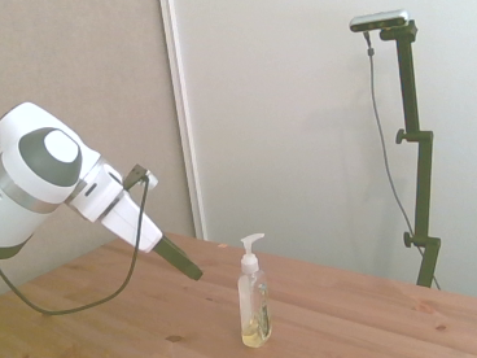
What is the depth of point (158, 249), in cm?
72.6
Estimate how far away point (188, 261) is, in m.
0.75
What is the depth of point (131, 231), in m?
0.67
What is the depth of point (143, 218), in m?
0.68
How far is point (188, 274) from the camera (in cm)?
75.4
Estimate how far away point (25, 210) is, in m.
0.62
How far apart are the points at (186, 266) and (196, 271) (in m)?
0.02
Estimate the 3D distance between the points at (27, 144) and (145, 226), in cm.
18.1
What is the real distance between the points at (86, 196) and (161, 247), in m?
0.13
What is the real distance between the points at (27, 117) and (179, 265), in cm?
29.4
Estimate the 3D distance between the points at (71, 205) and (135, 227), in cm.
10.5
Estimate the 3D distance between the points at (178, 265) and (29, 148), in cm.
27.2
